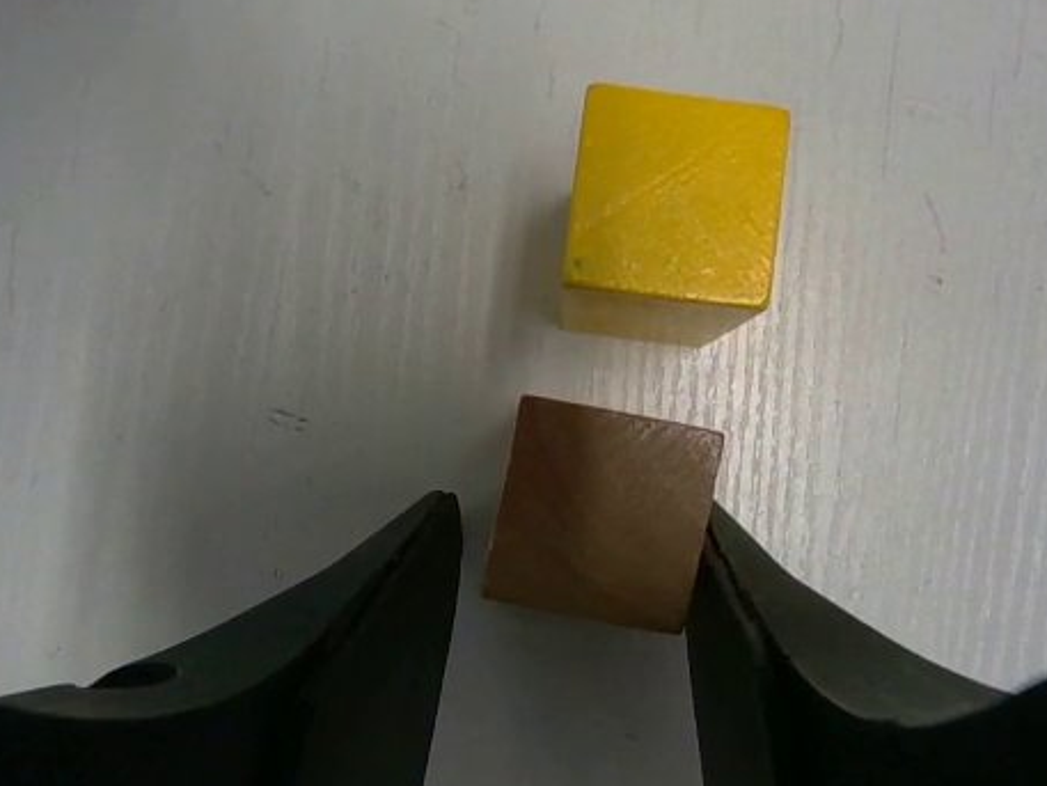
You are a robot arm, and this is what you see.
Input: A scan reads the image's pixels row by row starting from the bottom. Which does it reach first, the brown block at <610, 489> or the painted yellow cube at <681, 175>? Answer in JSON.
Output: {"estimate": "the brown block"}
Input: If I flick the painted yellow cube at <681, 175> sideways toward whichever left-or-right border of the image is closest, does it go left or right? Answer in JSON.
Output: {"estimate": "right"}
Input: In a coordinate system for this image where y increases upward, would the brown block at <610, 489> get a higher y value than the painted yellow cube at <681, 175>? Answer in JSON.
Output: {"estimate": "no"}
